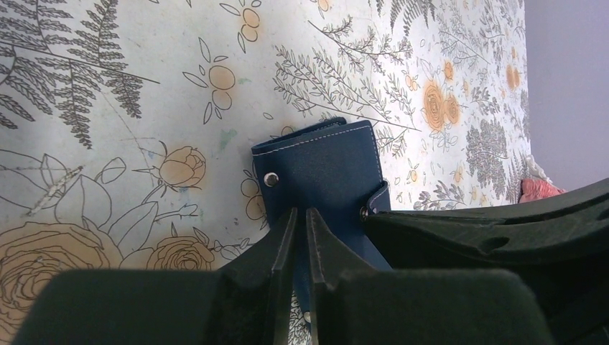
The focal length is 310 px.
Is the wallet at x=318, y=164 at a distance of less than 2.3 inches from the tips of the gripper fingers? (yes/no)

yes

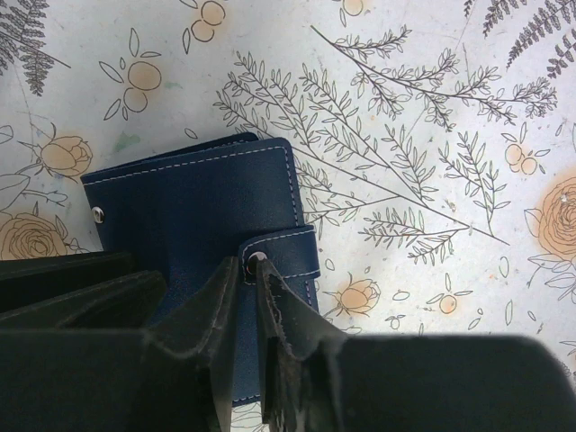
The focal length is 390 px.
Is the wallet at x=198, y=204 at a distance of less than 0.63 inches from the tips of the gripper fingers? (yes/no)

no

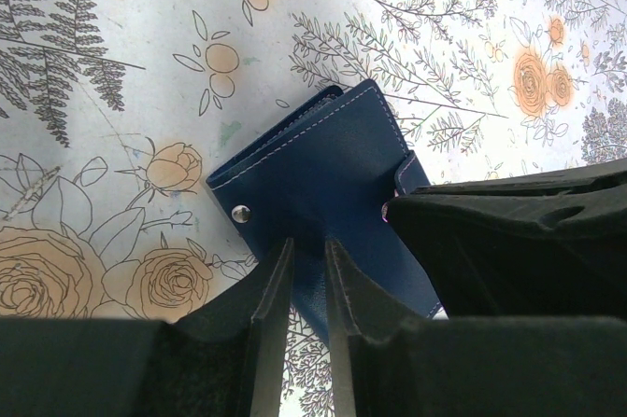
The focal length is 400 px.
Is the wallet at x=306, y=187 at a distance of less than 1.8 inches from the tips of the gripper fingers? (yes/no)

yes

